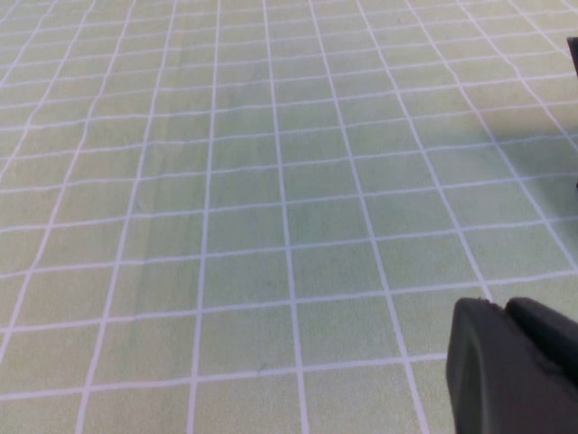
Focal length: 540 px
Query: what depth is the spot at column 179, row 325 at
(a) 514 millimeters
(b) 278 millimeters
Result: (b) 278 millimeters
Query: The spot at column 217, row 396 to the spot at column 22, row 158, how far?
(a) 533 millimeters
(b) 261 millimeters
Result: (b) 261 millimeters
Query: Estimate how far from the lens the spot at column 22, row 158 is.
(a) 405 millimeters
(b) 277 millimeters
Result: (a) 405 millimeters
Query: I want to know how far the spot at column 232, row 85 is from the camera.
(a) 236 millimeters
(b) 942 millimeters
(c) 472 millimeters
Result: (c) 472 millimeters
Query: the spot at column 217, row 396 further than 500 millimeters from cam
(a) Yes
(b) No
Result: (b) No
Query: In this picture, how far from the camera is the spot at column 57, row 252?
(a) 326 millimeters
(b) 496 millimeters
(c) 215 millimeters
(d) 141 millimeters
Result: (a) 326 millimeters
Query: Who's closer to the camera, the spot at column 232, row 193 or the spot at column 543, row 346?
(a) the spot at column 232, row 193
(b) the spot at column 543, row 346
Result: (b) the spot at column 543, row 346
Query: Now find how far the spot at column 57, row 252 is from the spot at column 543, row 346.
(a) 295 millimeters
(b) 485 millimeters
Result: (a) 295 millimeters
